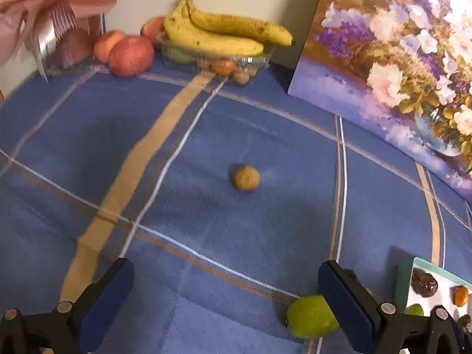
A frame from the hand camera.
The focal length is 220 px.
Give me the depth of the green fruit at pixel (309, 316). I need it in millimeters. 145 mm.
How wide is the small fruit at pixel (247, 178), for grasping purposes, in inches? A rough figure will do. 1 in.
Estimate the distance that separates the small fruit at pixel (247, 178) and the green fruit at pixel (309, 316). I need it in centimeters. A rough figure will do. 14 cm.
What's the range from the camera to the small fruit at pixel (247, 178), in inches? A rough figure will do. 9 in.
